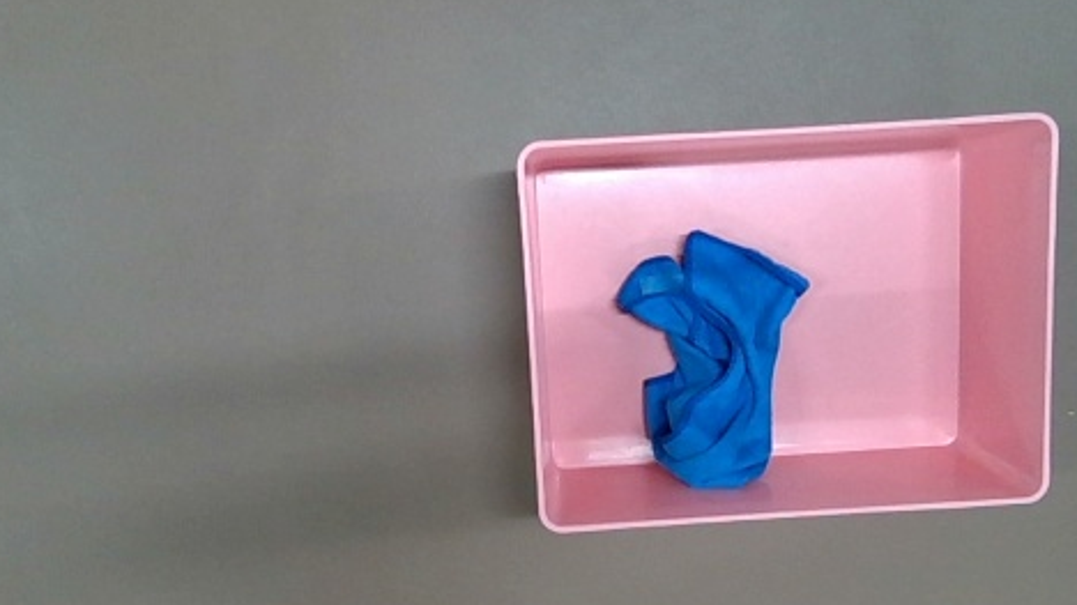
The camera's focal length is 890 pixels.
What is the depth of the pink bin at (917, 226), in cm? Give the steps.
Actual size ≈ 33.3 cm
Edge pixels: (530, 338), (1049, 307)
Size in the image = √((1049 - 530)² + (338 - 307)²) = 520 px
Depth = focal length · actual size / size in the image = 890 · 33.3 / 520 = 57.0 cm
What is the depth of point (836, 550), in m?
0.66
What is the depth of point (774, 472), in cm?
62.4
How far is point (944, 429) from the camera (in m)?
0.65
